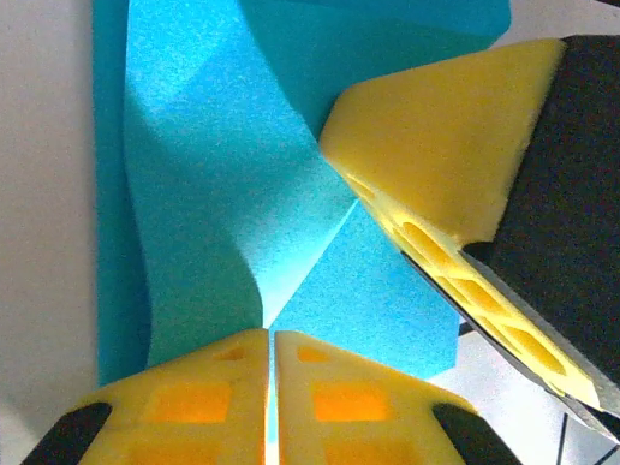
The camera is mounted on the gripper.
[request] In the gripper's own frame, where vertically is the blue sheet seen at (221,203) compared with the gripper's line of pointing? (in millimeters) Roughly is fine. Just the number. Use signs: + is up.
[reply] 30
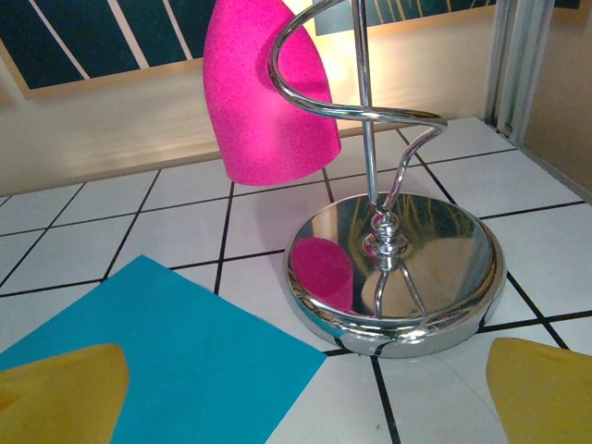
[request] In the gripper's own frame, where vertically is the paper seen at (216,375) compared with the gripper's line of pointing? (in millimeters) Roughly is fine. Just the number. Positive means up.
[reply] -102
